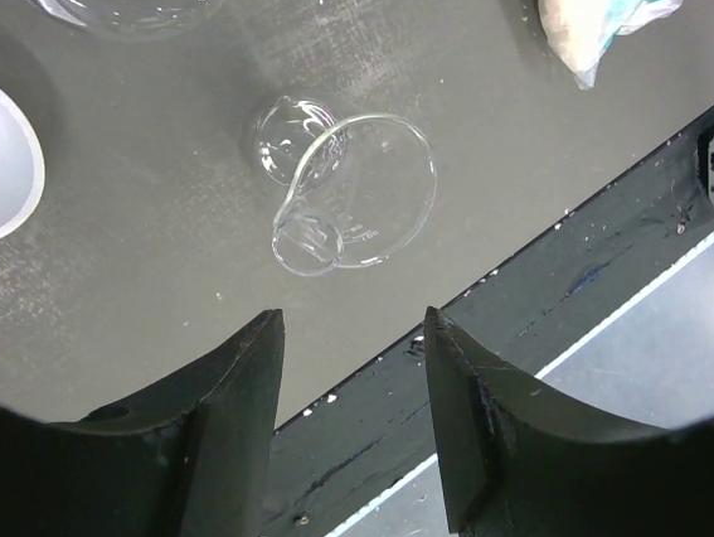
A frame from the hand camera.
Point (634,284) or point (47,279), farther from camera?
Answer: point (634,284)
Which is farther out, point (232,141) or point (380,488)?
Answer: point (380,488)
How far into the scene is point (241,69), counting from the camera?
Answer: 202 millimetres
